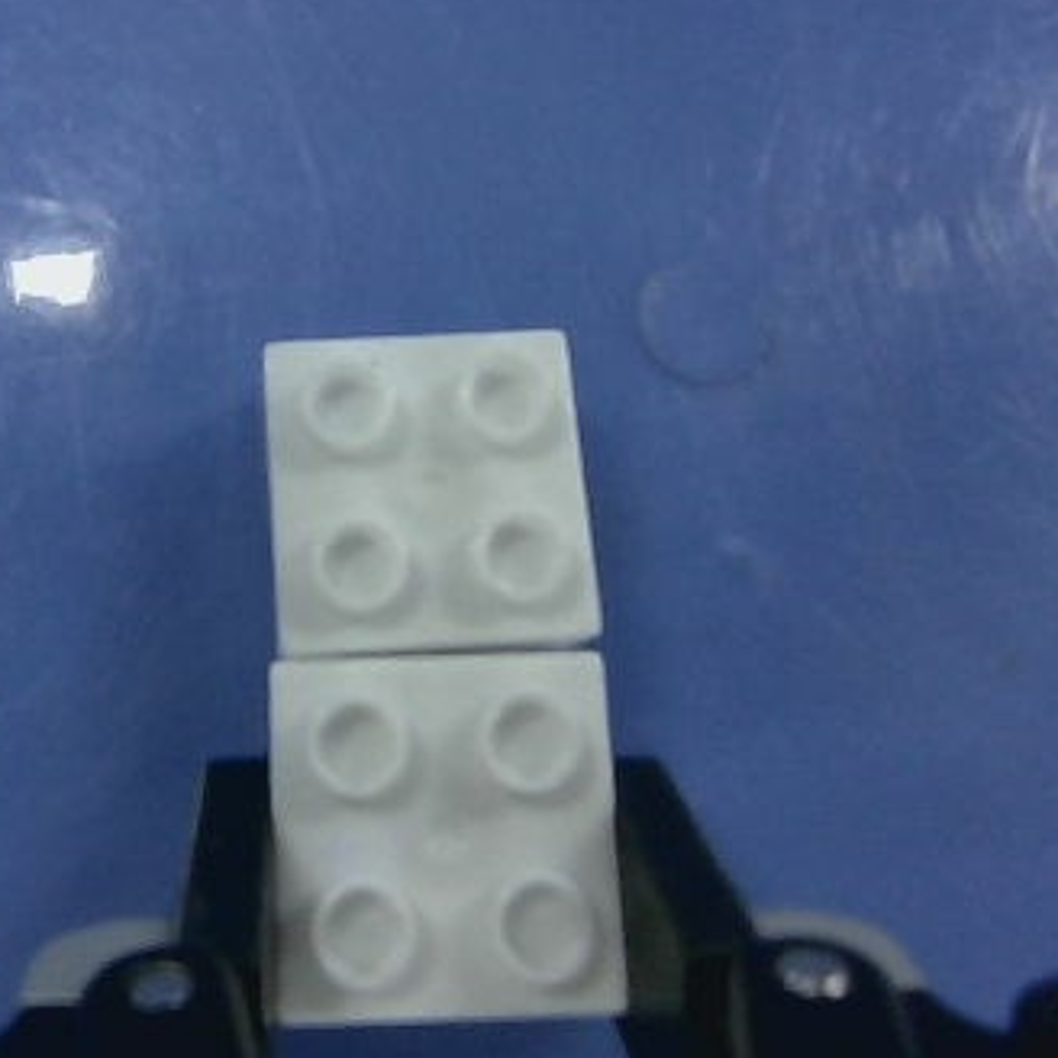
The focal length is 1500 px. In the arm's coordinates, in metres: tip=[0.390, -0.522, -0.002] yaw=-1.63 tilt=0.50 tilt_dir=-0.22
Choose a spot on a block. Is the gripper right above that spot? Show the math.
Block: at (430, 524)
Where the gripper would land: (436, 852)
Offset right in the image ≈ -0.002 m
Offset up in the image ≈ 0.031 m
Image right, in the arm's axes = (cos(yaw), sin(yaw)) = (cos(-1.63), sin(-1.63)) = (-0.059, -0.998)
Image up, in the arm's axes = (-sin(yaw), cos(yaw)) = (0.998, -0.059)
Move = offset right × image right + offset up × image up = -0.002 × (-0.059, -0.998) + 0.031 × (0.998, -0.059) = (0.031, 0.000) m
New position = tip + move = (0.390, -0.522) + (0.031, 0.000) = (0.421, -0.522) m
Distance to move = √(0.031² + 0.000²) = 0.031 m
Lined up (within 0.02 m)? 0.031 ≥ 0.02, so no
